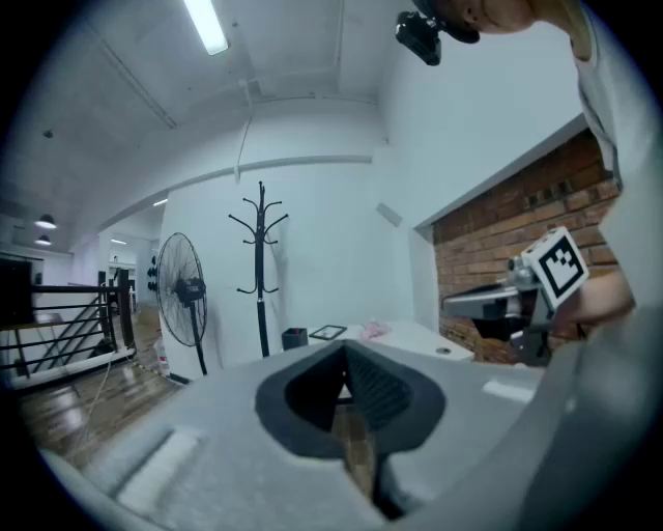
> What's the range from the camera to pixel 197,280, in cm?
86.1 cm.
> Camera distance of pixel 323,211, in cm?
120.3 cm.
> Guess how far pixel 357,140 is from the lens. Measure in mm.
1227 mm.
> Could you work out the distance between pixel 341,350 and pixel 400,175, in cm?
134.8 cm.
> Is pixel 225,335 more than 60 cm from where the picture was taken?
Yes.
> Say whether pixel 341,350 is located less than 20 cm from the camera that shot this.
Yes.
